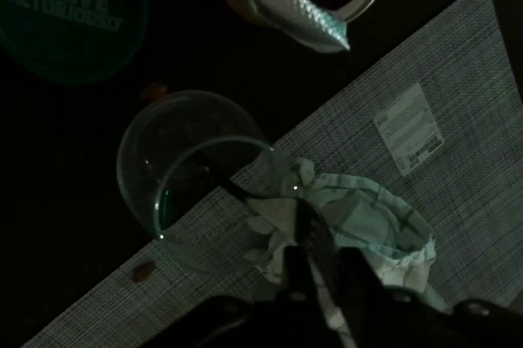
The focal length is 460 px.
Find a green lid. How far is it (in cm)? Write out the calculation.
Location: (71, 38)
Edge pixels: (0, 42), (141, 42)
Size in the image = 141 − 0 = 141 px
Actual size ≈ 7.3 cm
Depth = focal length × actual size / size in the image = 460 × 7.3 / 141 = 23.8 cm
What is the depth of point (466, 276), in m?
0.437
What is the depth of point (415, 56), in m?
0.332
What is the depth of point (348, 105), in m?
0.329
